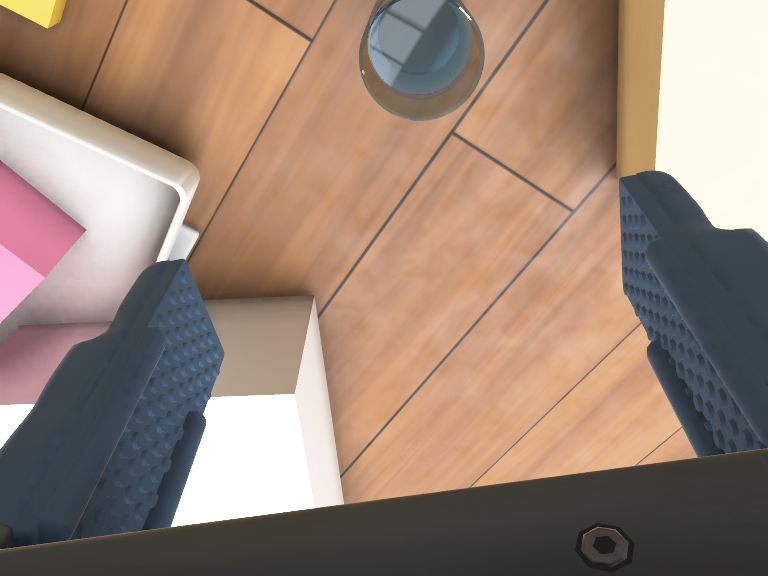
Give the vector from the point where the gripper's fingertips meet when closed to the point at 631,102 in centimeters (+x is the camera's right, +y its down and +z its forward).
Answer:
(15.6, -11.7, 28.7)

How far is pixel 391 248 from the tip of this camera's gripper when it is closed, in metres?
0.41

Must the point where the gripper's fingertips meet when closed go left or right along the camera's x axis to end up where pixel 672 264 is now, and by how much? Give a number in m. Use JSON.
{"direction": "right", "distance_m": 0.042}

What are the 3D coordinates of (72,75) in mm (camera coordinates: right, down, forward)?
(-226, -154, 491)

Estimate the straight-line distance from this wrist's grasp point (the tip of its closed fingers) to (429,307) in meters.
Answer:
0.44

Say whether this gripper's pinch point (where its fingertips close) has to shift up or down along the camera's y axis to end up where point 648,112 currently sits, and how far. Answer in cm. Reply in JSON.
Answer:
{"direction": "up", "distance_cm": 9.8}

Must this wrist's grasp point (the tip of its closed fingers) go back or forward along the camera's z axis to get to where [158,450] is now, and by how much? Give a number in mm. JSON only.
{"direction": "back", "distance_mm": 29}

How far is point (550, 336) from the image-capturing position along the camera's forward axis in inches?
23.80

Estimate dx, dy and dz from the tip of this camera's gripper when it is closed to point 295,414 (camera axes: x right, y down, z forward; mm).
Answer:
(-68, 94, 332)

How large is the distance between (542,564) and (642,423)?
653mm

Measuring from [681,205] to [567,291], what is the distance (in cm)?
46.8

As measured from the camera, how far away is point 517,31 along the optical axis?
469 millimetres

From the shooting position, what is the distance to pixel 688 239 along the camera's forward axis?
4.47 inches

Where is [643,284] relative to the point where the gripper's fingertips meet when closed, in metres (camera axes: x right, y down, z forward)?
(0.046, 0.003, -0.021)

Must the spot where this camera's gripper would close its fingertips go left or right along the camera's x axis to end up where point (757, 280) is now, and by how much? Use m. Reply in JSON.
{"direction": "right", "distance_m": 0.050}

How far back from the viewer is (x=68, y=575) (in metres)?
0.07

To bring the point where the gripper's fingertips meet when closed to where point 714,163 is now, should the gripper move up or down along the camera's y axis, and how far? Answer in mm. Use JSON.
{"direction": "up", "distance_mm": 66}

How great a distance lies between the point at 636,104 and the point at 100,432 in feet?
1.32

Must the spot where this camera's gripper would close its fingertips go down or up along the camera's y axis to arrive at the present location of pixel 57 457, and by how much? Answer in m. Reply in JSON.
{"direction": "down", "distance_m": 0.029}

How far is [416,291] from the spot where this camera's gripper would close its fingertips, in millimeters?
429
